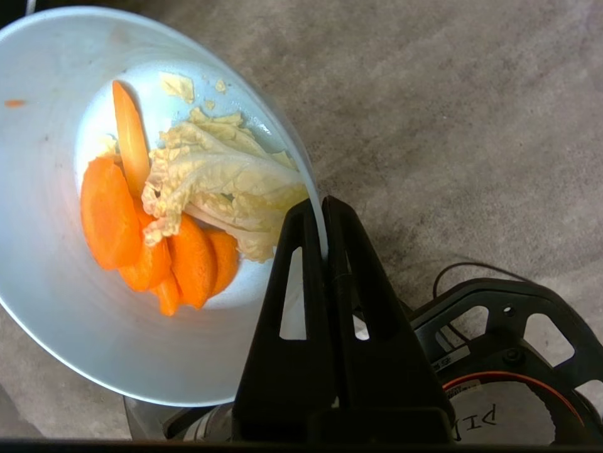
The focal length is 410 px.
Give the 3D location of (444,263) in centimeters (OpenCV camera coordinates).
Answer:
(25.8, 6.8, 74.1)

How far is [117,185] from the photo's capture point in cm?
13.5

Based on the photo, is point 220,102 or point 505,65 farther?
point 505,65

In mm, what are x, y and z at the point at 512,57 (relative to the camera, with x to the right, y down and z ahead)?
(338, -271, 658)

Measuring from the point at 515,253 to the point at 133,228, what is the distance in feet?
2.487

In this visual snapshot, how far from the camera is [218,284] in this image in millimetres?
151

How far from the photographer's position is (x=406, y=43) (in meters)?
0.668

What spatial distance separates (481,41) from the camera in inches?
25.85

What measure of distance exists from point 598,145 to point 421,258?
1.120 ft

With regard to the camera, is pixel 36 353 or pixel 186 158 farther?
pixel 36 353

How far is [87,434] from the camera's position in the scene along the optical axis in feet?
3.208

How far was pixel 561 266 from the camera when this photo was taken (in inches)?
29.29

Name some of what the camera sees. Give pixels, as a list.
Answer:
- dish (28,251)

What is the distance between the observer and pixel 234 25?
0.688 meters

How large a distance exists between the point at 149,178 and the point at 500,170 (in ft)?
2.294

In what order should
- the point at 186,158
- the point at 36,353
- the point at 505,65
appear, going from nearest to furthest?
the point at 186,158 → the point at 505,65 → the point at 36,353

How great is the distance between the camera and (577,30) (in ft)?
2.096
